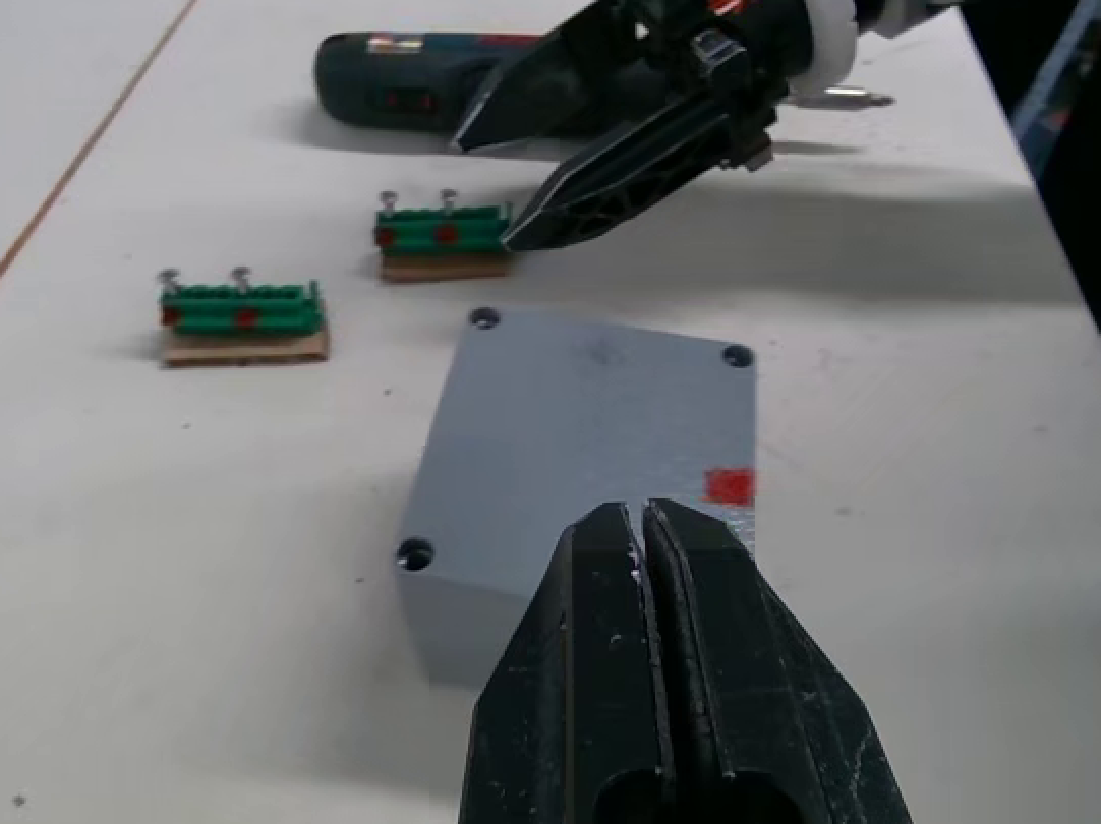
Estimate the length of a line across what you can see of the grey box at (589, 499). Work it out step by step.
True size: about 7.0 cm
Edge pixels: (411, 495), (751, 503)
Size in pixels = sqrt((751 - 411)^2 + (503 - 495)^2) = 340 px
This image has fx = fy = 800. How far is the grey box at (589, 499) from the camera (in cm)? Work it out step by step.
Distance from the camera = focal length * true size / size in pixels = 800 * 7.0 / 340 = 16.5 cm
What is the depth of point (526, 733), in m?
0.064
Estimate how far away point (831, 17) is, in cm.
23.6
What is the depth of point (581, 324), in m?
0.193
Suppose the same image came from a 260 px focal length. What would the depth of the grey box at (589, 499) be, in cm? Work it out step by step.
Distance from the camera = focal length * true size / size in pixels = 260 * 7.0 / 340 = 5.4 cm
